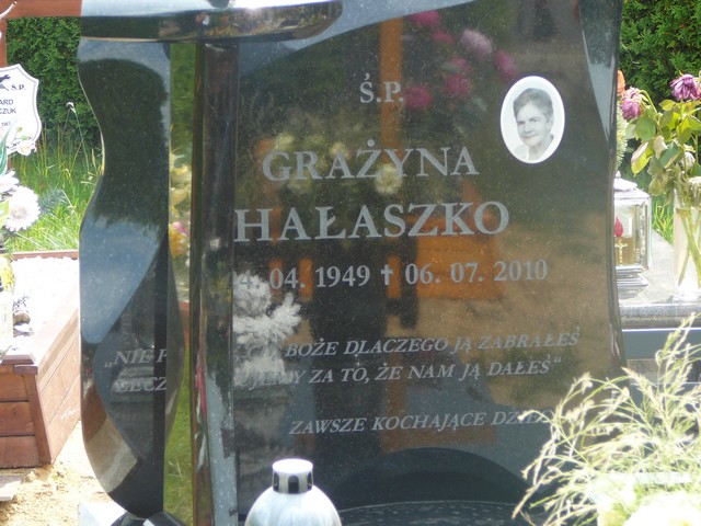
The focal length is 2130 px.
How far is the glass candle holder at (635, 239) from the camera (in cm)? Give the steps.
Endpoints: (632, 181), (632, 293)
True size ~ 23.3 cm
Apparent size = 293 - 181 = 112 px
Distance = focal length * true size / apparent size = 2130 * 23.3 / 112 = 443.1 cm
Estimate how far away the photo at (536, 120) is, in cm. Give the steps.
Endpoints: (532, 76), (532, 164)
True size ~ 14.5 cm
Apparent size = 164 - 76 = 88 px
Distance = focal length * true size / apparent size = 2130 * 14.5 / 88 = 351.0 cm
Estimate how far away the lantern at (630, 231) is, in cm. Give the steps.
Endpoints: (632, 181), (633, 289)
True size ~ 22.6 cm
Apparent size = sqrt((633 - 632)**2 + (289 - 181)**2) = 108 px
Distance = focal length * true size / apparent size = 2130 * 22.6 / 108 = 445.7 cm
